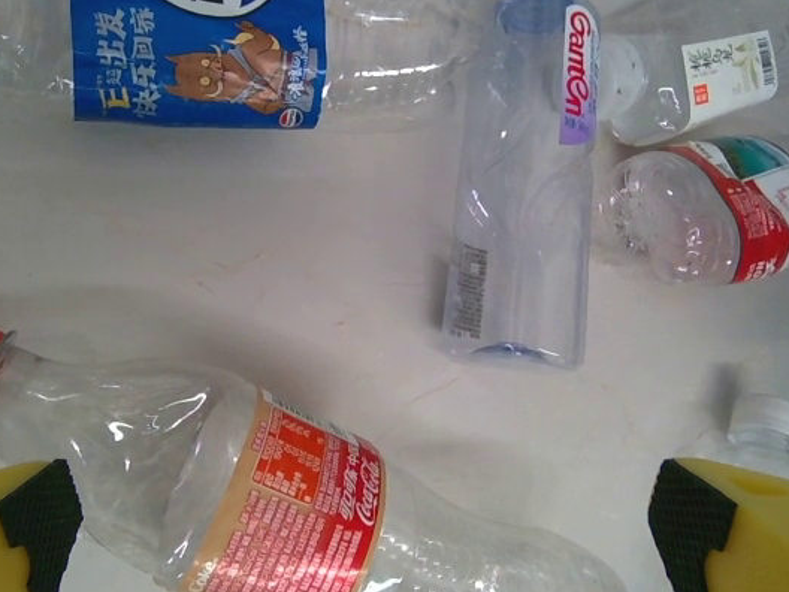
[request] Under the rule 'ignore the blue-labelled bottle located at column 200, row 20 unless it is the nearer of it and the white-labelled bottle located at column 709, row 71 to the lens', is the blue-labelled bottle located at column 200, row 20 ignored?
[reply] no
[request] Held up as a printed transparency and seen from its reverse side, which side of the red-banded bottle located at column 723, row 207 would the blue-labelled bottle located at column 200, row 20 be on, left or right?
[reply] right
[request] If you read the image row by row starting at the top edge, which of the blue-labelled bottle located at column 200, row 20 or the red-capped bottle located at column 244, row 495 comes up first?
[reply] the blue-labelled bottle
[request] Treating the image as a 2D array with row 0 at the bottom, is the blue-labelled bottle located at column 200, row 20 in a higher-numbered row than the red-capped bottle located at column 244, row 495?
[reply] yes
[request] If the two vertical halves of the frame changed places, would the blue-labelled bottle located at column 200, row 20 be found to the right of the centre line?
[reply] yes
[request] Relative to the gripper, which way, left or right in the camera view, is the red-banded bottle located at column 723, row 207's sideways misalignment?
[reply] right
